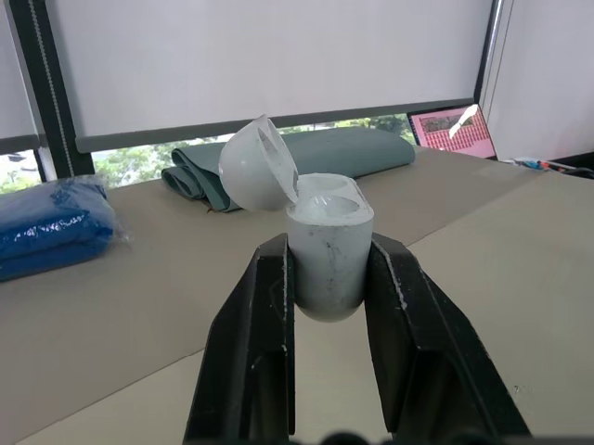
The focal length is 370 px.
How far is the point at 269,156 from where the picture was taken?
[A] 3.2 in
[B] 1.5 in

A

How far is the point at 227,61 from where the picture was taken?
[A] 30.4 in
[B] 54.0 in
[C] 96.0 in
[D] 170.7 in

A

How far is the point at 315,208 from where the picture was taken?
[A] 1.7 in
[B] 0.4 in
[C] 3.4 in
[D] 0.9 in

C

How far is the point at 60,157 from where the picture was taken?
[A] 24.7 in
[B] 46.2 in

A

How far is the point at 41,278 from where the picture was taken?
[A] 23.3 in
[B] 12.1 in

B

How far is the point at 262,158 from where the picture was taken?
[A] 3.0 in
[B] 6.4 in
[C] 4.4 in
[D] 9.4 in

A

